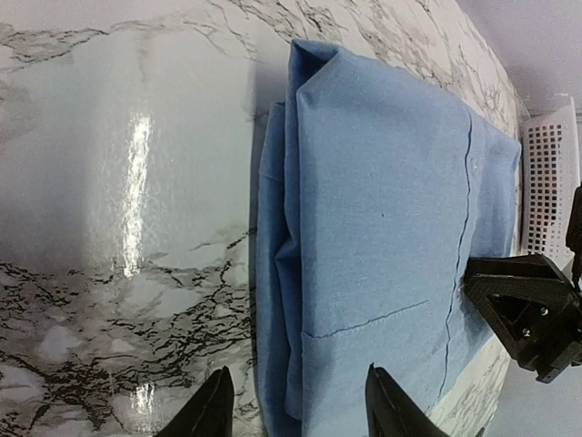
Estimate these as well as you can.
**Question:** Which side of the fingers is the blue cloth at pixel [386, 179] on, and how far over? I need it in mm.
**Answer:** It comes to 37 mm right.

**Question:** The blue cloth: how far in front of the fingers, along the direction the hand points? I need it in mm.
**Answer:** Roughly 59 mm.

**Question:** Which vertical adjustment, up or down in the camera picture, aims the jaws straight at the blue cloth?
**Answer:** That's a move up.

